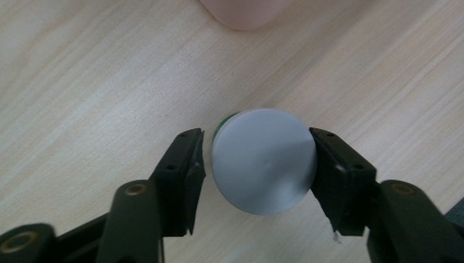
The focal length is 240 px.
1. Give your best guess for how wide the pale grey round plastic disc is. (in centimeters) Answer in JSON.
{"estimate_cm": 3.9}
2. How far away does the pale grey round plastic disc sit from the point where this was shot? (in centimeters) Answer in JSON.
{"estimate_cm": 8.8}
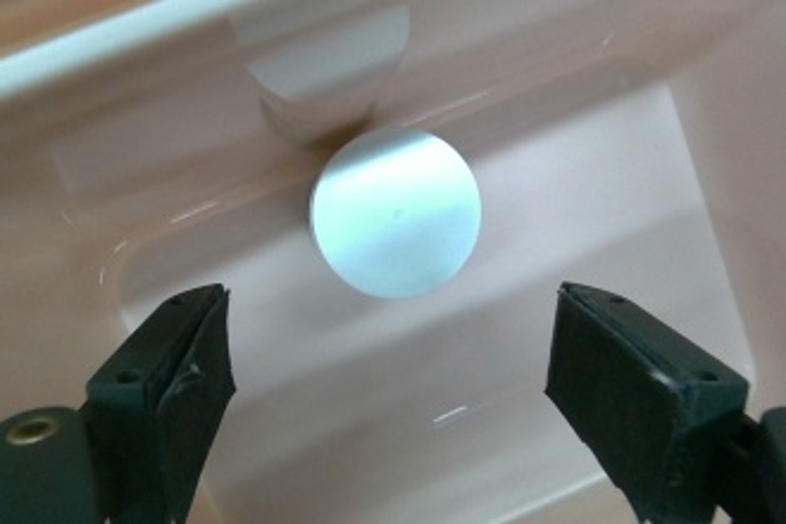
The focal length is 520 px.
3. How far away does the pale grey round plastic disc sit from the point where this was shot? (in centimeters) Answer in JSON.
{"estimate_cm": 11.9}
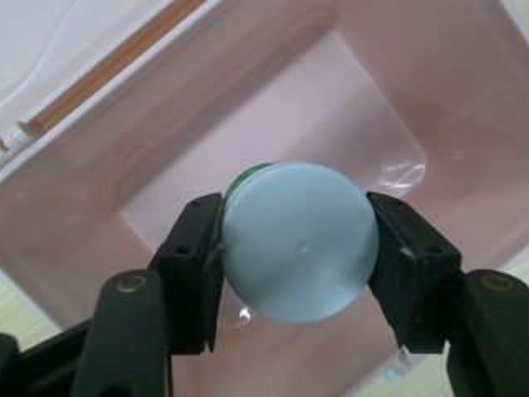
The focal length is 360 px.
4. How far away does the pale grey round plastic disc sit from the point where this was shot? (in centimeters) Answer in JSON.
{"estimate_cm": 9.0}
